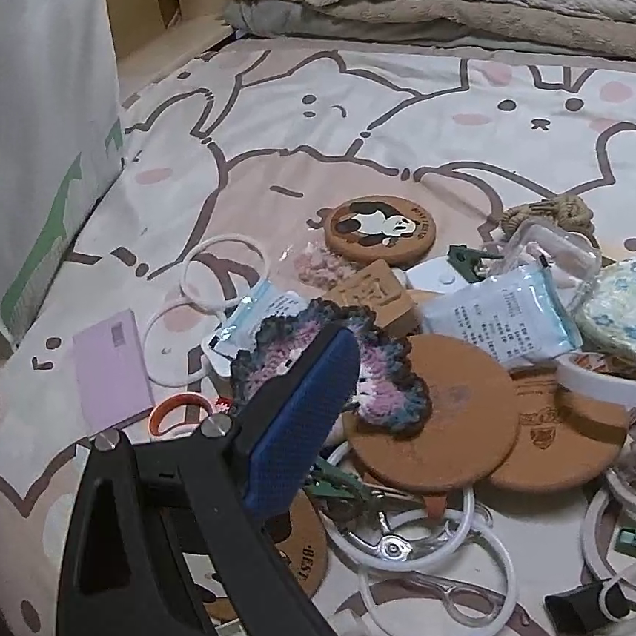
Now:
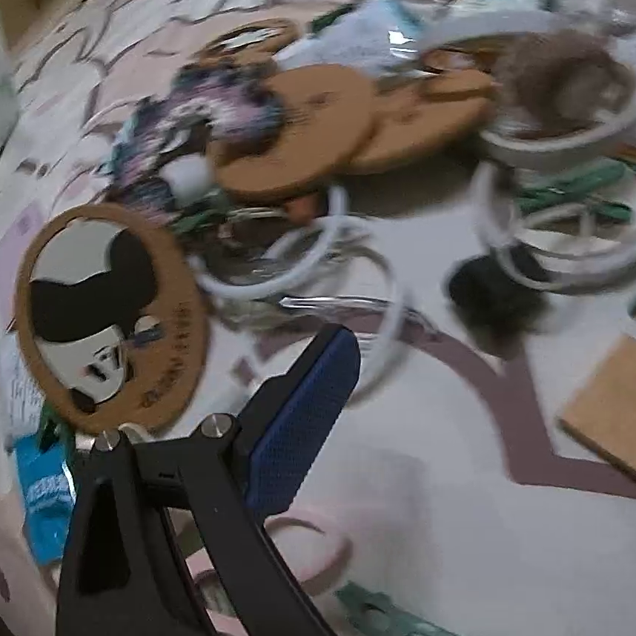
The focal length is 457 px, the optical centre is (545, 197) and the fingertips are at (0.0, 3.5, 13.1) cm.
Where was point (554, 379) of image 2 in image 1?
out of view
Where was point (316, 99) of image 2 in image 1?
[458, 392]
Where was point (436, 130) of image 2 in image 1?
[569, 476]
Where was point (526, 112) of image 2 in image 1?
out of view
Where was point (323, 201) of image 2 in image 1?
[456, 500]
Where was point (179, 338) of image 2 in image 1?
[303, 569]
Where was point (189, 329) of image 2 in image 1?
[312, 564]
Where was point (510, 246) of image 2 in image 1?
[606, 583]
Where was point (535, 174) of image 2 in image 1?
out of view
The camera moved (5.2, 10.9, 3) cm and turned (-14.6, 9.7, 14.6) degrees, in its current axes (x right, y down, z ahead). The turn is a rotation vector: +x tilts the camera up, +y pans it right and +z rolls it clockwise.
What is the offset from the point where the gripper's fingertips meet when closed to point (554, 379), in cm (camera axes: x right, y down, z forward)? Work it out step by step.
Same point in image 1: out of view, so can't triangulate
Estimated depth ≈ 15.5 cm
Right of the camera ≈ 0.3 cm
Down from the camera ≈ 6.5 cm
Offset = (right, down, depth) − fingertips = (0.3, 6.5, 15.5) − (0.0, 3.5, 13.1) = (0.3, 3.0, 2.4) cm
Between the fingers? no
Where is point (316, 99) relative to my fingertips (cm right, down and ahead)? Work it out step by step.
Same point in image 1: (458, 392)
Lens distortion: too large to triangulate
Estimated depth ≈ 20.7 cm
Right of the camera ≈ -11.7 cm
Down from the camera ≈ -5.0 cm
Offset = (right, down, depth) − fingertips = (-11.7, -5.0, 20.7) − (0.0, 3.5, 13.1) = (-11.7, -8.5, 7.6) cm
Between the fingers? no
